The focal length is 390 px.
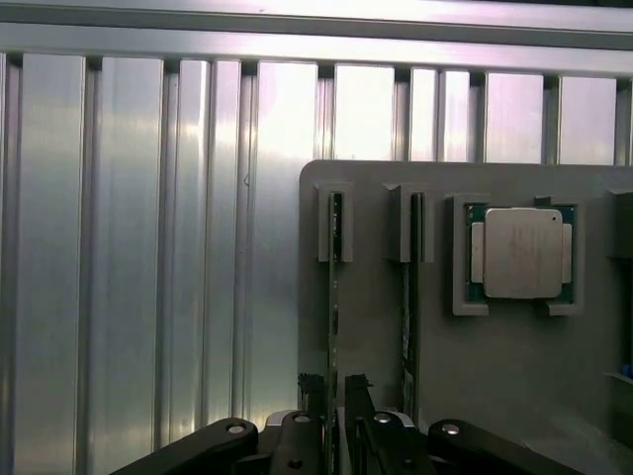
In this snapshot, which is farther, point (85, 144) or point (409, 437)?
point (85, 144)

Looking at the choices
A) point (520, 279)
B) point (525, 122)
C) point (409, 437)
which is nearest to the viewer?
point (409, 437)

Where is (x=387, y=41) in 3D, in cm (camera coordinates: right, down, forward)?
(3.8, -10.6, 20.3)

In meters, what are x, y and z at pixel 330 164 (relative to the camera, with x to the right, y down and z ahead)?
(0.008, -0.039, 0.196)

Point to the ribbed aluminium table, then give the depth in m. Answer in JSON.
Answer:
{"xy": [130, 246], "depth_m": 0.199}

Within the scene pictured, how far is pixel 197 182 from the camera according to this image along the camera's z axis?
7.88 inches

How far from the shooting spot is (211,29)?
20.2 cm

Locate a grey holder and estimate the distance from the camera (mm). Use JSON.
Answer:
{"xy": [376, 227], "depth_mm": 194}

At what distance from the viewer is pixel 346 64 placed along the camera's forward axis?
0.665 feet

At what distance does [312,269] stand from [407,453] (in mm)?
115

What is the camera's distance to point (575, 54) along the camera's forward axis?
0.206 metres

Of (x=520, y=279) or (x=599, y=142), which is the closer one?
(x=520, y=279)

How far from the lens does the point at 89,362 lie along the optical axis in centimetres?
19.8

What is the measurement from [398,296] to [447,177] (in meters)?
0.065

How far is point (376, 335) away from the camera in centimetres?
19.4

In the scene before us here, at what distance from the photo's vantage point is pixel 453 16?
0.203 metres

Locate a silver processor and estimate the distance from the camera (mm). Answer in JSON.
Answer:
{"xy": [522, 252], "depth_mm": 183}

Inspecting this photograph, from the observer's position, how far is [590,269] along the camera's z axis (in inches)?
7.79

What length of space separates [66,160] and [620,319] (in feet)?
0.969

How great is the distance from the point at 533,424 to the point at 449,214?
117 mm
